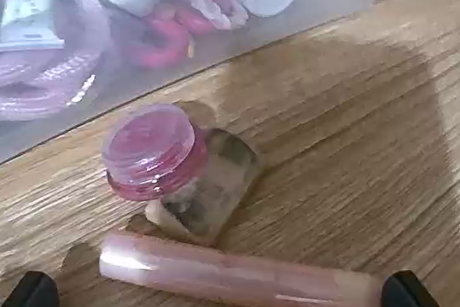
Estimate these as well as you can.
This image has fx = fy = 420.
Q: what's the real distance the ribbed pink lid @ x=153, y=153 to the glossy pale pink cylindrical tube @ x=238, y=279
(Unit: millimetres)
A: Approximately 47 millimetres.
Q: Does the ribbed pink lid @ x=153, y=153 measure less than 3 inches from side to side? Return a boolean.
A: True
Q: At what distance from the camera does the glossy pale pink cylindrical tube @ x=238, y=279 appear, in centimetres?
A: The depth is 11.3 centimetres.
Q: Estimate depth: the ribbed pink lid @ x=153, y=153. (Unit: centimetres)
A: 12.9 centimetres or so.
